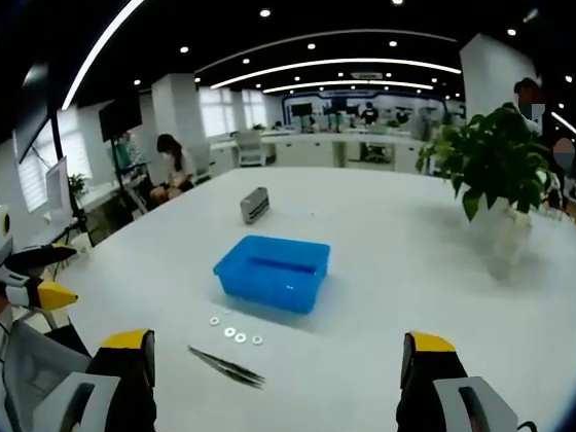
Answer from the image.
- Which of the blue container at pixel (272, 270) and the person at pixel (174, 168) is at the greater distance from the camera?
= person
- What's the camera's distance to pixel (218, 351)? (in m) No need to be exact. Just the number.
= 0.24
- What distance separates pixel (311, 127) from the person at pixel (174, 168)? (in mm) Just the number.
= 4194
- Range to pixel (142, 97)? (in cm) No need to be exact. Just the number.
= 339
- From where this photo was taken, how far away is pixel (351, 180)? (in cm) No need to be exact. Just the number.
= 87
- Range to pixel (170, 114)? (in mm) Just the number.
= 3289
